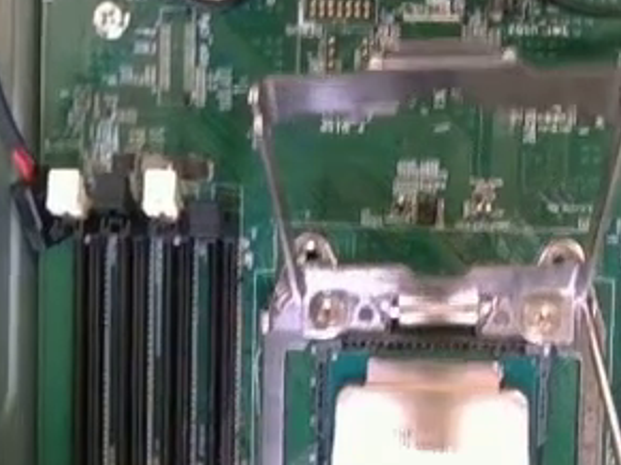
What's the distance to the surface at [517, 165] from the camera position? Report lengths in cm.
18.6 cm.

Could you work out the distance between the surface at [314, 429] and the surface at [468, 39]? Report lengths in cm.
9.4 cm.

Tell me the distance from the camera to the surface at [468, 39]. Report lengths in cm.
18.8 cm.

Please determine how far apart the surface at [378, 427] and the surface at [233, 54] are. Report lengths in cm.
9.0 cm.

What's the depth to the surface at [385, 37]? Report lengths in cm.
19.0 cm.

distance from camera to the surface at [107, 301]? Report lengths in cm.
19.5 cm.

